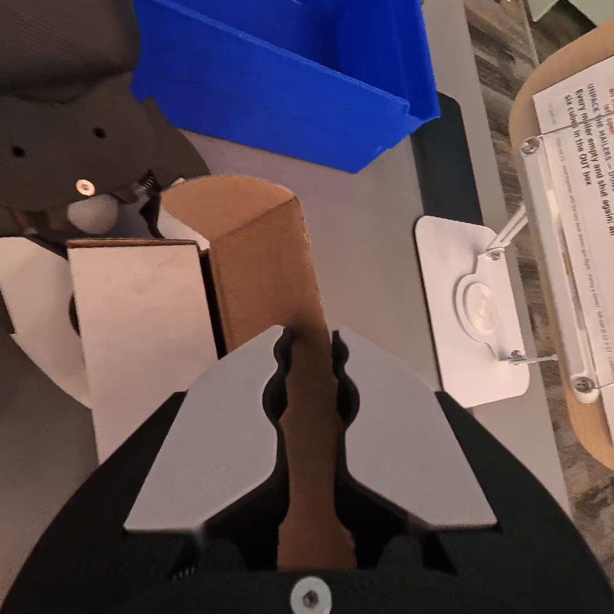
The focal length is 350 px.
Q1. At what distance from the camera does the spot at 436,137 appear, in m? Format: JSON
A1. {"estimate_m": 0.489}

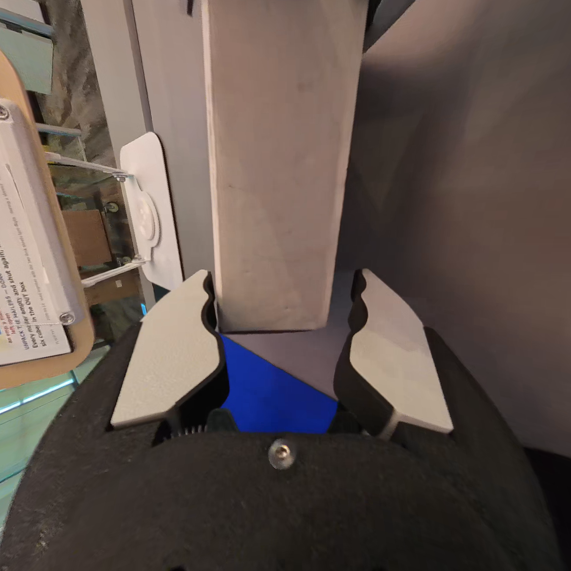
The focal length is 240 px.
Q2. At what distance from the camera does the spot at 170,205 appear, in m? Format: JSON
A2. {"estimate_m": 0.330}

